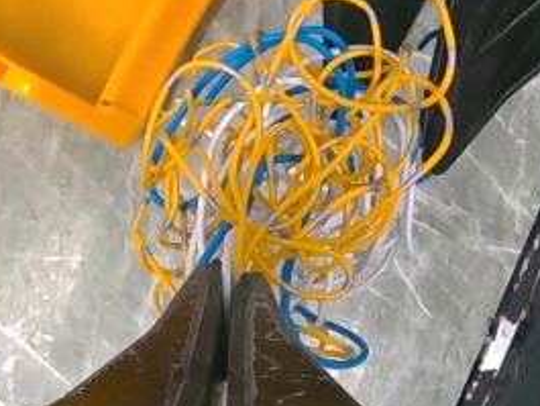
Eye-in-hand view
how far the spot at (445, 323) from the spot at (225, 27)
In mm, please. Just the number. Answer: 188
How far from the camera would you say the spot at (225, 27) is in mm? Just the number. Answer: 403
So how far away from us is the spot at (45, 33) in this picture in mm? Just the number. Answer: 393
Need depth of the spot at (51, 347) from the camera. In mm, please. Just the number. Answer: 395
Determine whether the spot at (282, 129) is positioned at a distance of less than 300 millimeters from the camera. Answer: yes
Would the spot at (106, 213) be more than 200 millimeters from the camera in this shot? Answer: yes
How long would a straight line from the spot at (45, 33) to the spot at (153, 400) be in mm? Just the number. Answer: 339
